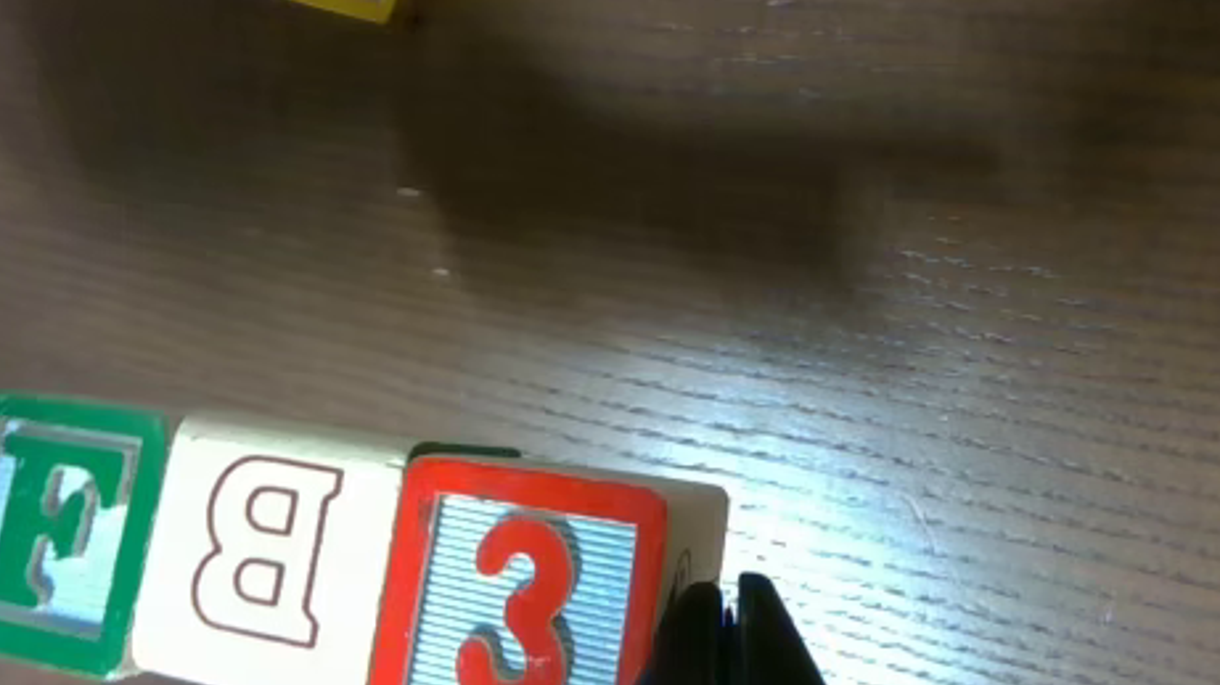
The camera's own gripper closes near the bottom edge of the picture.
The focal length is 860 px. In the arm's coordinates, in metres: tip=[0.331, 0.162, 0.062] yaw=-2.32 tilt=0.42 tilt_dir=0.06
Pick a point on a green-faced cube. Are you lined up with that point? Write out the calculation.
Green-faced cube: at (64, 458)
Where the gripper would land: (826, 469)
Error right in the picture ≈ -0.074 m
Error up in the picture ≈ 0.019 m
Picture right, in the arm's axes = (cos(yaw), sin(yaw)) = (cos(-2.32), sin(-2.32)) = (-0.681, -0.732)
Picture up, in the arm's axes = (-sin(yaw), cos(yaw)) = (0.732, -0.681)
Move = error right * picture right + error up * picture up = -0.074 * (-0.681, -0.732) + 0.019 * (0.732, -0.681) = (0.064, 0.041) m
Target = tip + move = (0.331, 0.162) + (0.064, 0.041) = (0.395, 0.203) m
Distance to move = sqrt(0.064^2 + 0.041^2) = 0.076 m
Lined up (within 0.02 m)? 0.076 >= 0.02, so no
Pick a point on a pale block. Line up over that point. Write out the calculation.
Pale block: at (271, 543)
Where the gripper would land: (826, 469)
Error right in the picture ≈ -0.044 m
Error up in the picture ≈ 0.012 m (as if seen from straight overhead; perspective puts the point's pixel below the landing spot)
Picture right, in the arm's axes = (cos(yaw), sin(yaw)) = (cos(-2.32), sin(-2.32)) = (-0.681, -0.732)
Picture up, in the arm's axes = (-sin(yaw), cos(yaw)) = (0.732, -0.681)
Move = error right * picture right + error up * picture up = -0.044 * (-0.681, -0.732) + 0.012 * (0.732, -0.681) = (0.039, 0.024) m
Target = tip + move = (0.331, 0.162) + (0.039, 0.024) = (0.370, 0.186) m
Distance to move = sqrt(0.039^2 + 0.024^2) = 0.046 m
Lined up already (within 0.02 m)? 0.046 >= 0.02, so no
